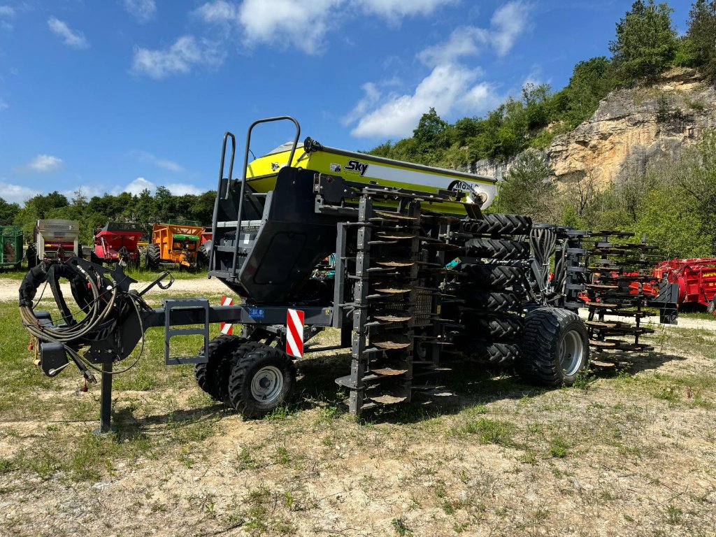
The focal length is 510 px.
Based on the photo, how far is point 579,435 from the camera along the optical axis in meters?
4.91

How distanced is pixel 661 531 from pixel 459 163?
59282 millimetres

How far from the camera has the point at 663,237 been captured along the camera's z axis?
768 inches

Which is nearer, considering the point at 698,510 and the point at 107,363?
the point at 698,510

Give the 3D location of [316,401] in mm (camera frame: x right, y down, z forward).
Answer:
(-466, 1485, 5754)

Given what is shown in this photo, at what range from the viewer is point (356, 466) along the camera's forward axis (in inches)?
162

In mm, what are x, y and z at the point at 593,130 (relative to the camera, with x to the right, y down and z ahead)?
(18060, -10568, 39281)

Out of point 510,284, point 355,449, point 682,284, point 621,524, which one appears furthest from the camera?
point 682,284

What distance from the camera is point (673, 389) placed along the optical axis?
6840mm

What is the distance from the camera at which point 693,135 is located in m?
34.4

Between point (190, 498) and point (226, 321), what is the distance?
6.83ft

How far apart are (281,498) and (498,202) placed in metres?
39.9

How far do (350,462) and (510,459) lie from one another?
1.35 metres

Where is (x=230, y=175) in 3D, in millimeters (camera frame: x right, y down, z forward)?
(-1499, -1089, 6031)

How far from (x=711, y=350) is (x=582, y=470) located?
24.4ft

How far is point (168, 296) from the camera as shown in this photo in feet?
50.3

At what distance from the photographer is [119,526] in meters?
3.19

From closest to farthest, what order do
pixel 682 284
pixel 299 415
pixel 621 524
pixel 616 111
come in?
pixel 621 524 → pixel 299 415 → pixel 682 284 → pixel 616 111

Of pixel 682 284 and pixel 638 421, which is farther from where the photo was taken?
pixel 682 284

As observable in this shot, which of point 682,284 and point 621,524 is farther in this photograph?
point 682,284

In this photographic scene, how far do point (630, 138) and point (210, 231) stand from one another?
30.8 metres

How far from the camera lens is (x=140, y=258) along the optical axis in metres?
25.1

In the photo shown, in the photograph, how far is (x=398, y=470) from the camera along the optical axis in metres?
4.05
